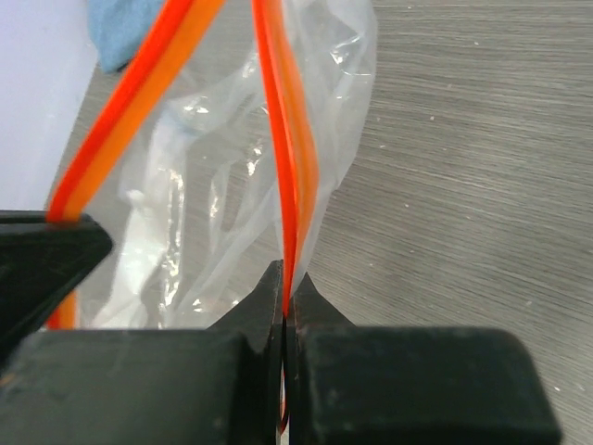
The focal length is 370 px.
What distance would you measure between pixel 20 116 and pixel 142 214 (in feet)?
0.957

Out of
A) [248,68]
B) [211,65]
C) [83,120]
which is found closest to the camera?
[248,68]

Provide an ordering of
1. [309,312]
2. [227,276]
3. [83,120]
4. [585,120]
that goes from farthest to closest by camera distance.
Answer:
1. [83,120]
2. [227,276]
3. [585,120]
4. [309,312]

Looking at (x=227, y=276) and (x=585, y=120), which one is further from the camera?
(x=227, y=276)

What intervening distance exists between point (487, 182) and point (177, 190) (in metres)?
0.307

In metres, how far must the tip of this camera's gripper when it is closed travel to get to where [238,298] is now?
0.180

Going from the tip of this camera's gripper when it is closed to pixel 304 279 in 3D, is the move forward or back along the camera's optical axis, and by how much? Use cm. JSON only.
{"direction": "back", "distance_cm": 2.8}

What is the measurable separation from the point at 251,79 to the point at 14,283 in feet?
1.037

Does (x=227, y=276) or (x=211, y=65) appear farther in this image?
(x=211, y=65)

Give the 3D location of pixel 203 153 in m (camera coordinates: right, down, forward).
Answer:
(-0.096, -0.080, 0.398)

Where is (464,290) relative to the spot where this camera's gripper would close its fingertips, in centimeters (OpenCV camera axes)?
(12.1, 2.6, 9.9)

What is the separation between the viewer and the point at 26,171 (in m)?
0.565

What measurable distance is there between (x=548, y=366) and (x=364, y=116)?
22.1cm

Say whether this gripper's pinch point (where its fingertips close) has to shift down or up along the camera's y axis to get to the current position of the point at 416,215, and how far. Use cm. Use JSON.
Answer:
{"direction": "up", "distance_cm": 2.6}

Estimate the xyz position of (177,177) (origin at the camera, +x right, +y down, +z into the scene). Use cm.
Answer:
(-12.9, -5.6, 41.2)

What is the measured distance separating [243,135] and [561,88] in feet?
0.870

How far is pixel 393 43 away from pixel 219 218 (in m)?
0.225

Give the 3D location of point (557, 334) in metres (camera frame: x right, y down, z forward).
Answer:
(0.162, 0.065, 0.219)

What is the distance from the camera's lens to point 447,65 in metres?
0.280

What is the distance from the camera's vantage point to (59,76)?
0.561 meters

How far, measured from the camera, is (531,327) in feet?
0.742

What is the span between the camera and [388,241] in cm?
28.0

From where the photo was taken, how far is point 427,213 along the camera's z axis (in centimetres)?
26.9

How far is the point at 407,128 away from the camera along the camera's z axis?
288mm

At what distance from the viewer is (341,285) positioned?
0.964 ft

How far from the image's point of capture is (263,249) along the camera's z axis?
1.106ft
